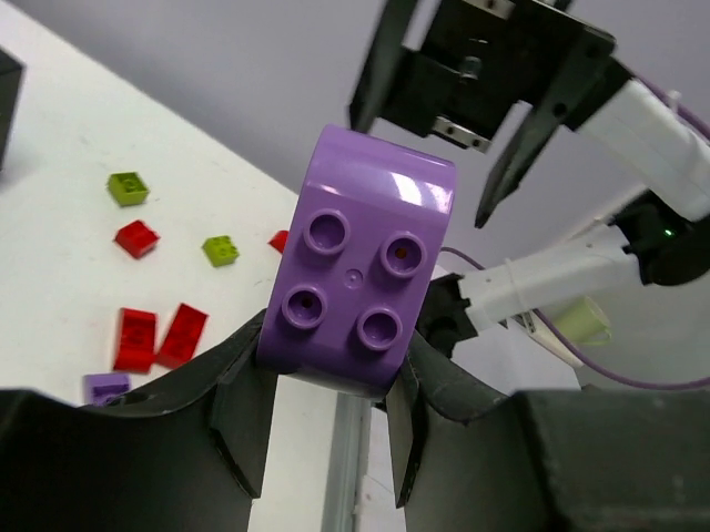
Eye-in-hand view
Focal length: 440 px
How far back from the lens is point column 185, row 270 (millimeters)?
508mm.
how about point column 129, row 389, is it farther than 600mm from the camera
Nope.
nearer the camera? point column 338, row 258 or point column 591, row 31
Point column 338, row 258.
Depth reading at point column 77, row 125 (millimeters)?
534mm.
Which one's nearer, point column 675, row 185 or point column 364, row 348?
Point column 364, row 348.
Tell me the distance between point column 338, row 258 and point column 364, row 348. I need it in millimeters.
20mm.
